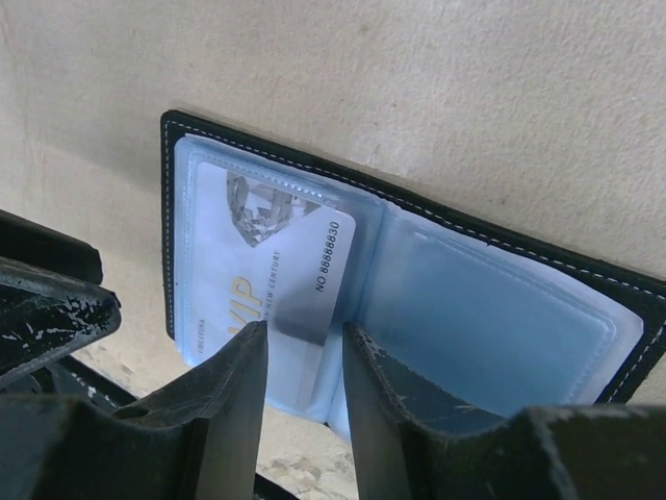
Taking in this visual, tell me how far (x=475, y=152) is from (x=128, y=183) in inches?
5.37

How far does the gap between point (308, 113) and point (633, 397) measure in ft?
0.385

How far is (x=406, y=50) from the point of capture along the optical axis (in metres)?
0.114

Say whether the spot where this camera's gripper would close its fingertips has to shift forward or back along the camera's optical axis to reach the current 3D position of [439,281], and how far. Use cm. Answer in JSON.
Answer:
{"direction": "back", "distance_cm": 2.1}

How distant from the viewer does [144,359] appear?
23.1cm

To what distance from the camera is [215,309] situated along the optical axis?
0.165 m

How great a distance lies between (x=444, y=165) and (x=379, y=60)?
3.2cm

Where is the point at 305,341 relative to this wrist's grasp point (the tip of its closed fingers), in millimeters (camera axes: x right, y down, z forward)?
(0, 3, 6)

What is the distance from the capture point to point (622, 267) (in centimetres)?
11.1

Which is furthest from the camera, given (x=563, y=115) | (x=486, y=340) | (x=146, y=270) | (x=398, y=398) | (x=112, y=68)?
(x=146, y=270)

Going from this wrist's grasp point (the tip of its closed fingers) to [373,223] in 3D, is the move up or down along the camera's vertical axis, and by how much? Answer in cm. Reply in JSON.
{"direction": "up", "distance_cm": 3.6}

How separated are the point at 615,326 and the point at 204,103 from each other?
0.134 m

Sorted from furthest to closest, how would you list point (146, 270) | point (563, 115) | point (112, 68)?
point (146, 270)
point (112, 68)
point (563, 115)

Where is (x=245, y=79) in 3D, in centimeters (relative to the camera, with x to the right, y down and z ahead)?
(-2.7, -5.2, 13.7)

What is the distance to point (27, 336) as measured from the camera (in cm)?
11.0

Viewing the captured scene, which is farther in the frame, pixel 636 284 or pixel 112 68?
pixel 112 68

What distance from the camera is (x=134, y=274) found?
0.204 metres

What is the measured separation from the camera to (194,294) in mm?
168

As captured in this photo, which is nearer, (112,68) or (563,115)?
(563,115)

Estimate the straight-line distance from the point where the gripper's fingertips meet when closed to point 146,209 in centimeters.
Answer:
8.8

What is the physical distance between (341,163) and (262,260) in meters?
0.040

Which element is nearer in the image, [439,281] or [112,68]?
[439,281]

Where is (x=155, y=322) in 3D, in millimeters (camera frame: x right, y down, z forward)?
(-85, 35, 212)

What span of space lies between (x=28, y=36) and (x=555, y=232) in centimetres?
20.4

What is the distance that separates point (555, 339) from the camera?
0.379ft

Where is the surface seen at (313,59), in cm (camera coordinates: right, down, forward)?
(-0.6, -5.3, 12.5)

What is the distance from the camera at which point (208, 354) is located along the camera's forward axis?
7.03 inches
